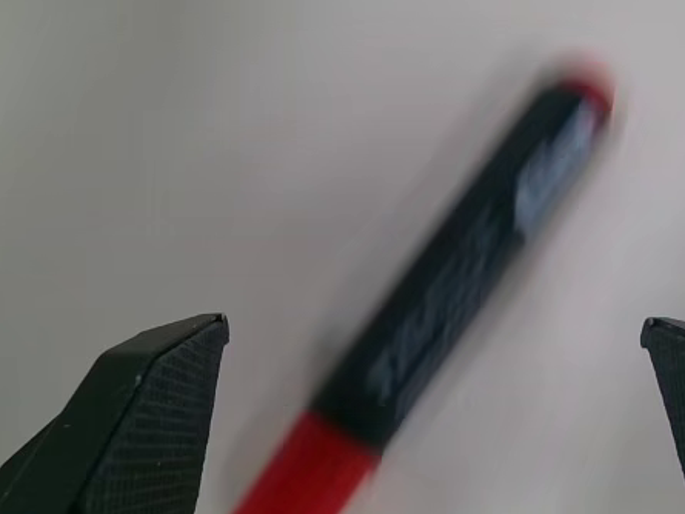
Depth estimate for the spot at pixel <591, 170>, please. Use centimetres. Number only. 13.5
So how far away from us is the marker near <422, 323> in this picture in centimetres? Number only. 12.3
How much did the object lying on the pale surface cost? The photo doesn't show its price, so I can't tell.
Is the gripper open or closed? It's open.
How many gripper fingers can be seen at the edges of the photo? Two.
